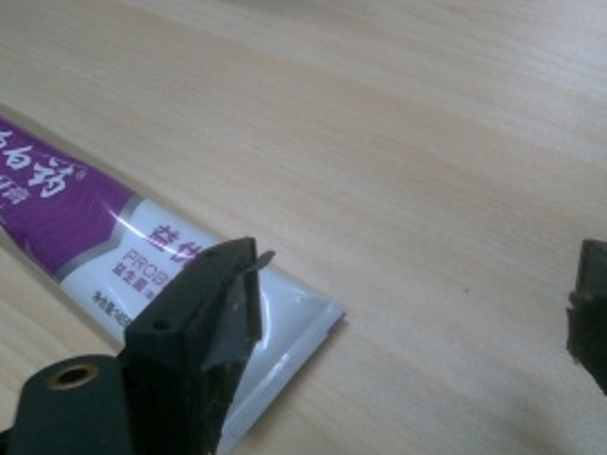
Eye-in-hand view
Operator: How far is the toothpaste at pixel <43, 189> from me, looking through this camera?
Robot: About 16.2 cm.
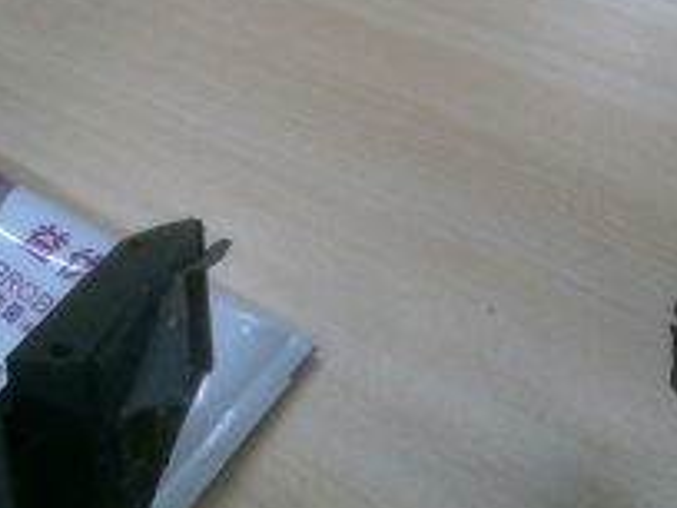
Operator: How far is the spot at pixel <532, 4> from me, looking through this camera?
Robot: About 19.3 cm.
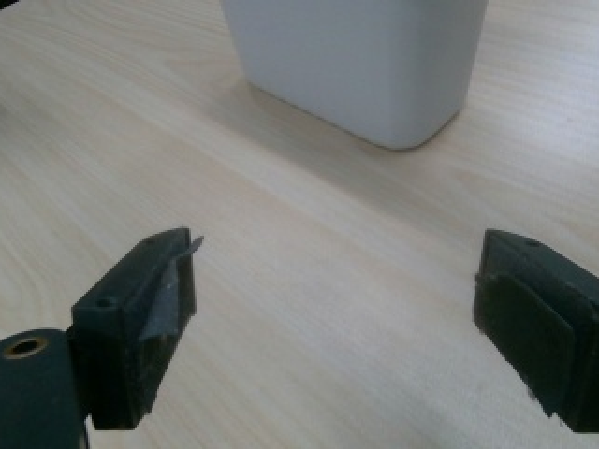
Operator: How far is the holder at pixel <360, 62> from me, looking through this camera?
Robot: About 19.1 cm.
